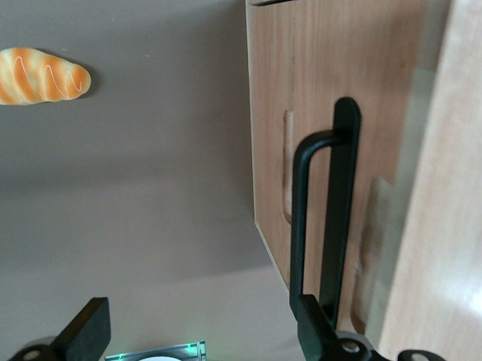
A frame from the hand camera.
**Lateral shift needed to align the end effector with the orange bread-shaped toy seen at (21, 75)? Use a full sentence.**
The lateral shift required before the jaws line up with the orange bread-shaped toy seen at (21, 75) is 21.5 cm to the left.

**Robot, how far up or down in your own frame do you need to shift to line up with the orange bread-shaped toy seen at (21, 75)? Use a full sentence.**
In end-effector coordinates, the vertical delta from the gripper's pointing axis to the orange bread-shaped toy seen at (21, 75) is 13.9 cm up.

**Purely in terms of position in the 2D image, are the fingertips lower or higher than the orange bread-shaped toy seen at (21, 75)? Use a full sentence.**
The fingertips are lower in the 2D image.

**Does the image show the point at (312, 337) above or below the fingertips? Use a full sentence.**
The point at (312, 337) appears below the fingertips in the image.

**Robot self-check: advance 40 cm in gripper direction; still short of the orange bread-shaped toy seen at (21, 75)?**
no

